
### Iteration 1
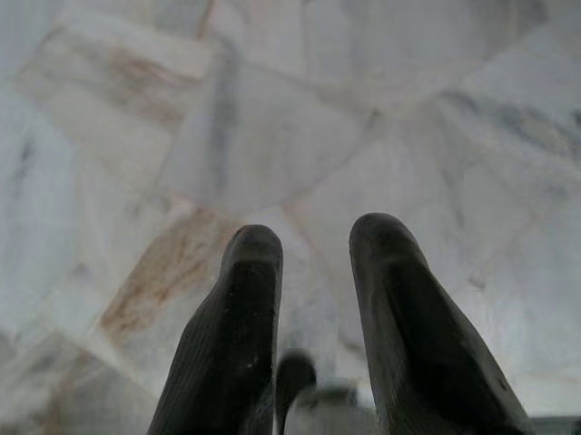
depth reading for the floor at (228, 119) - 69.5 centimetres
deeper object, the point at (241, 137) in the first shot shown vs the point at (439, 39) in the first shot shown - the point at (439, 39) in the first shot shown

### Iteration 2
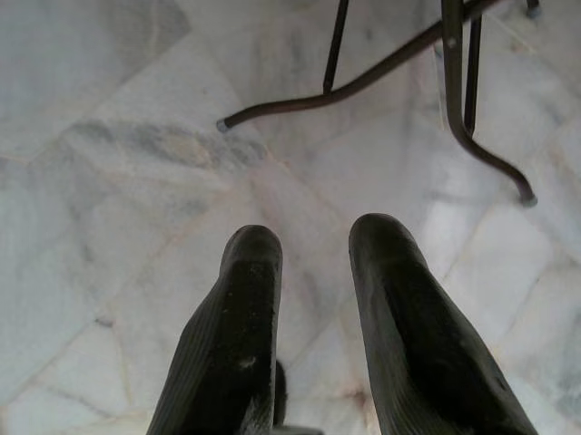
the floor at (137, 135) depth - 71.6 centimetres
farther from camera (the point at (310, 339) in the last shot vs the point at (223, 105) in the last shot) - the point at (223, 105) in the last shot
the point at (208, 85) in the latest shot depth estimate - 75.4 centimetres
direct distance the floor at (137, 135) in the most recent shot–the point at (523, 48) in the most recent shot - 87.0 centimetres
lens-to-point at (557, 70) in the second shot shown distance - 82.9 centimetres
